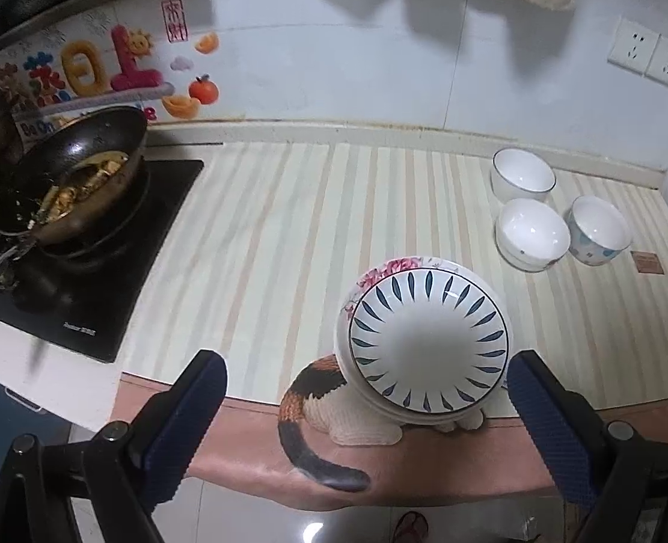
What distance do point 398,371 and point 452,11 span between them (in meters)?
0.500

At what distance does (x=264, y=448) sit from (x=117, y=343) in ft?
0.808

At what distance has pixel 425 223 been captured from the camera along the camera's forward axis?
0.540 meters

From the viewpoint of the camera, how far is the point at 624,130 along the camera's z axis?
0.514m

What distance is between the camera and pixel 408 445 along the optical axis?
0.365 m

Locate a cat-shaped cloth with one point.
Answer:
[315, 412]

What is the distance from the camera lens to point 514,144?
23.48 inches

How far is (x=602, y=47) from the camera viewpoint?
0.398 m

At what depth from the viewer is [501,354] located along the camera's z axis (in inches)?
14.87

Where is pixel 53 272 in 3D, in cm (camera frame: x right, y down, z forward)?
(-48.3, 1.0, 50.0)

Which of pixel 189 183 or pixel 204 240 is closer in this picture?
pixel 204 240

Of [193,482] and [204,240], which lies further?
[193,482]

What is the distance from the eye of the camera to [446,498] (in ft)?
1.101

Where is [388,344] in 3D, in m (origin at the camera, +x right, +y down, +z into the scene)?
(0.061, 0.084, 0.413)

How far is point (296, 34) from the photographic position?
49.2cm

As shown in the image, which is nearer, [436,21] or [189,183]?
[436,21]

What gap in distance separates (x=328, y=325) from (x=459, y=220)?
0.851ft

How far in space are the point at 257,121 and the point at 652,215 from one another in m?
0.819
